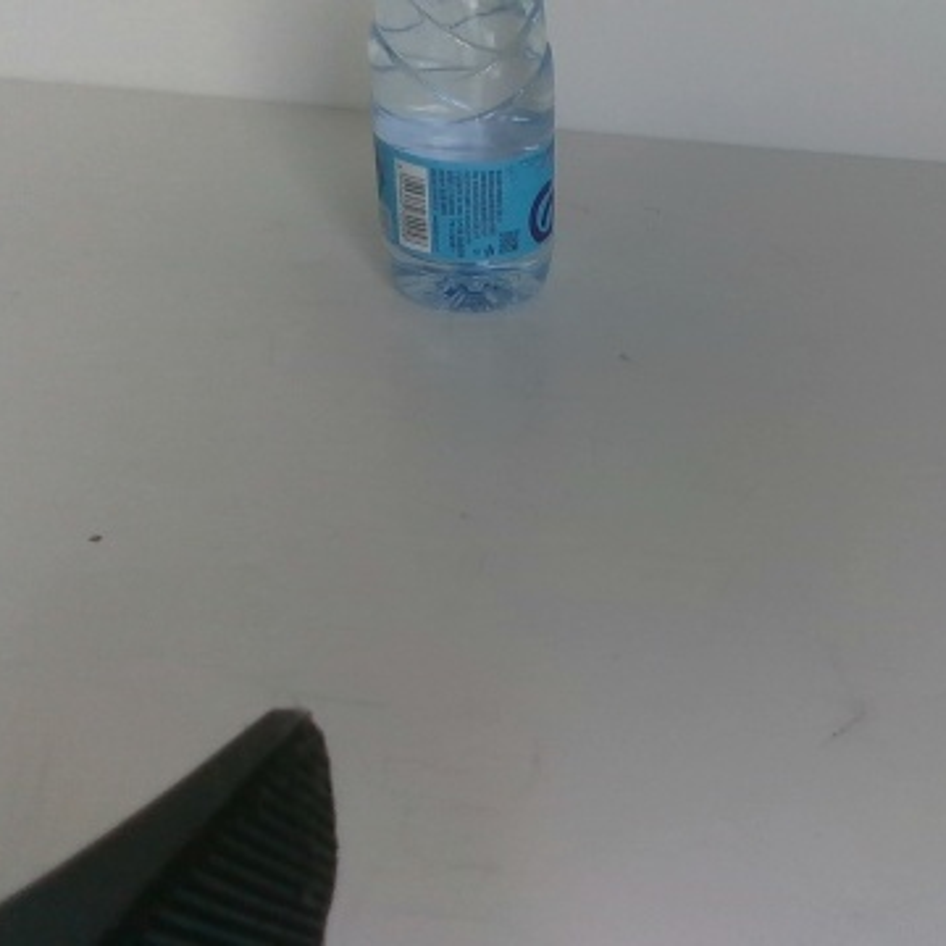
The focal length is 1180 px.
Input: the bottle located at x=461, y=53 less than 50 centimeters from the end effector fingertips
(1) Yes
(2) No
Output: 1
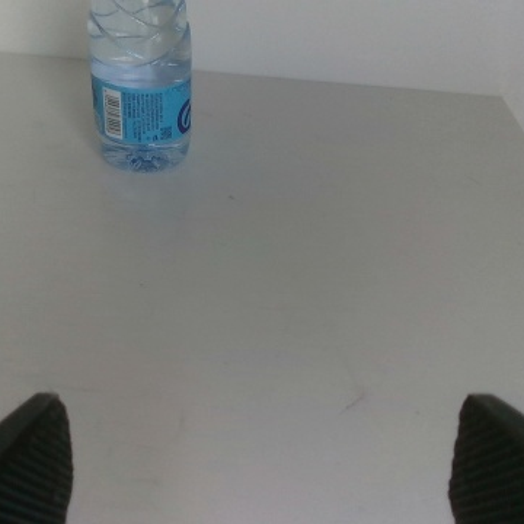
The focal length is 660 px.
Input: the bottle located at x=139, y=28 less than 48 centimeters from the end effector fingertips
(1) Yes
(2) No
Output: 1
